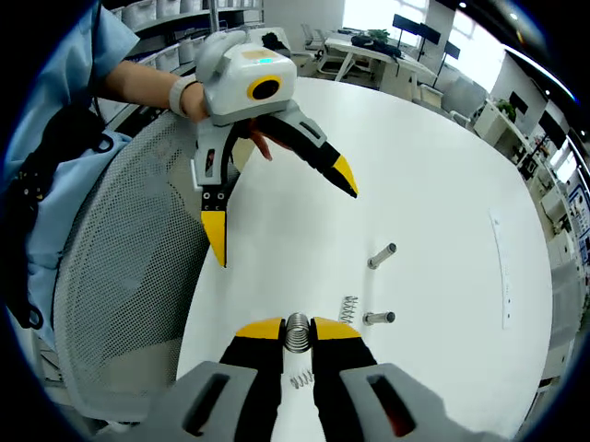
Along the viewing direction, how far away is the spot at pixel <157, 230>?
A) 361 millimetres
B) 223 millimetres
B

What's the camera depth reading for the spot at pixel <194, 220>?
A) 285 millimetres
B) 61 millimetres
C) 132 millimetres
A

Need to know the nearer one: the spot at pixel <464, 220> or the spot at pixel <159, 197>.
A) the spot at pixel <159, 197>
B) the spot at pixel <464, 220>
A

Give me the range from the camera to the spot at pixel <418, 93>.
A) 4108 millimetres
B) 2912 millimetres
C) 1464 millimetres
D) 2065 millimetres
C

